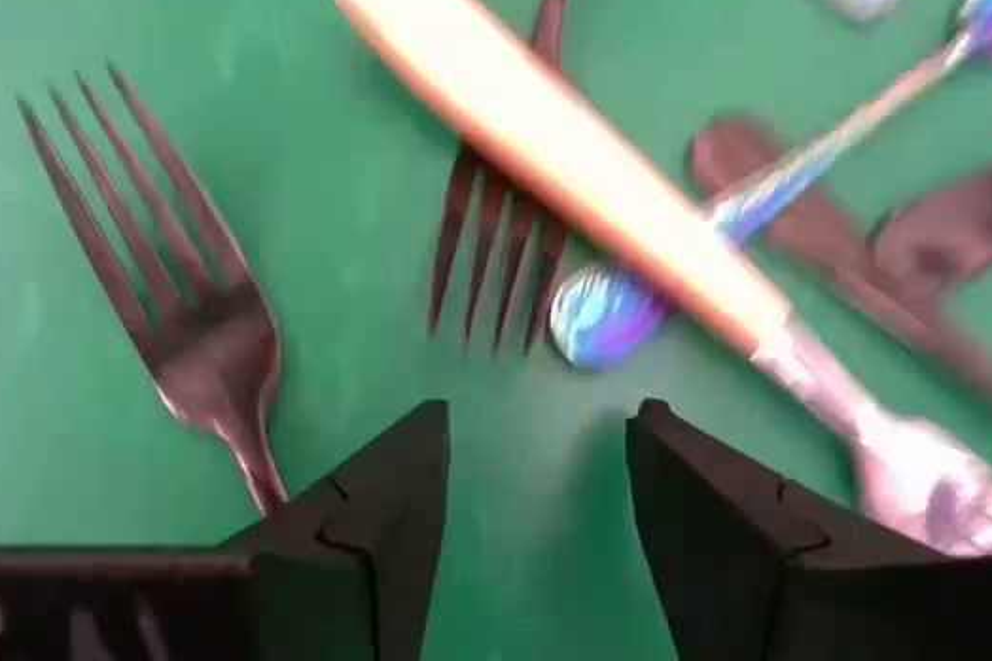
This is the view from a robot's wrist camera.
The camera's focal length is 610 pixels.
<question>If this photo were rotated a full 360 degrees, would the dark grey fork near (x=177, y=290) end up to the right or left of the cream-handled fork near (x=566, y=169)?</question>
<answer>Left</answer>
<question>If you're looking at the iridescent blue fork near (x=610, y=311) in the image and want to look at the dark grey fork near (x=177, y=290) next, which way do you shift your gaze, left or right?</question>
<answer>Left</answer>
